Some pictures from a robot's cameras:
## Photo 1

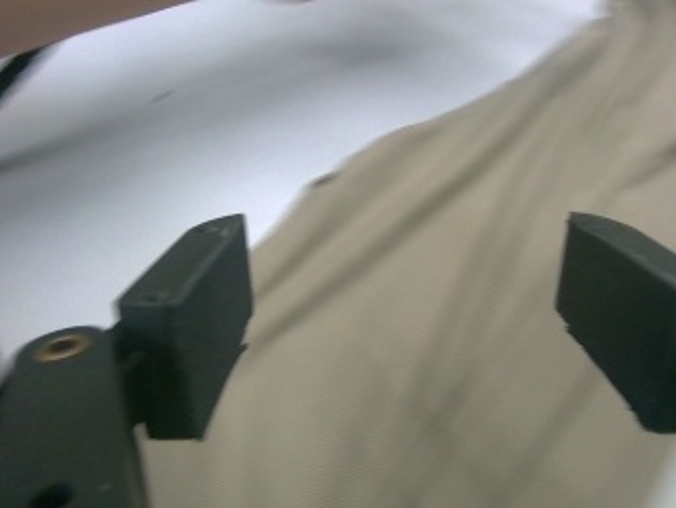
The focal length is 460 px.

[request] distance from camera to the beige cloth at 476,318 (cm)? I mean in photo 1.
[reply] 18.0 centimeters.
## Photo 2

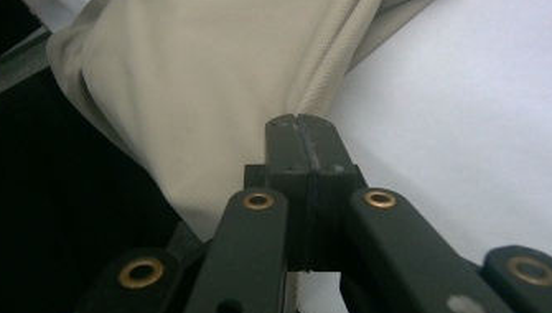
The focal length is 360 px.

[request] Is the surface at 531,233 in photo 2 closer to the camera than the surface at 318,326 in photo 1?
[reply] Yes.
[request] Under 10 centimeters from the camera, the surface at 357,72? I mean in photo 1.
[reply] No.
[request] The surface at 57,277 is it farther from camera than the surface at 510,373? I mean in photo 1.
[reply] Yes.
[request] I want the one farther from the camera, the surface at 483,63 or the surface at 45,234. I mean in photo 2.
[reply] The surface at 45,234.
